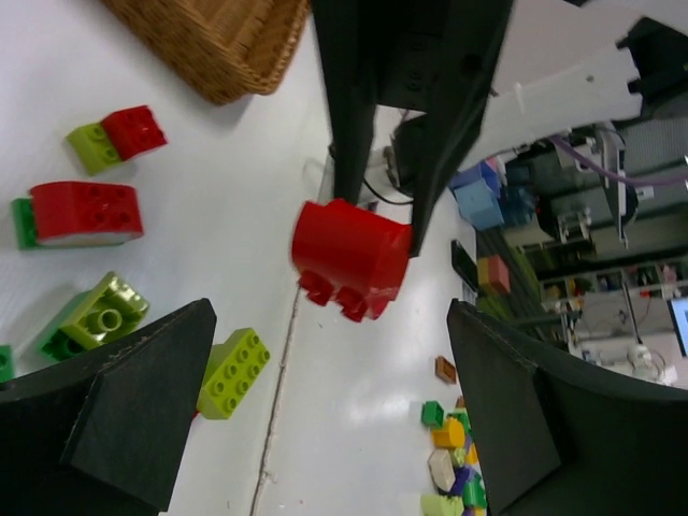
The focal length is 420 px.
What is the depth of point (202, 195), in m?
0.387
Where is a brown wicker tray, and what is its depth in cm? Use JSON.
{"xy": [249, 42], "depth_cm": 48.0}
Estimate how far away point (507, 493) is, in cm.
9.5
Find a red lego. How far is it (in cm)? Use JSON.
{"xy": [132, 129], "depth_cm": 29.8}
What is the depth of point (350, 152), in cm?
17.9
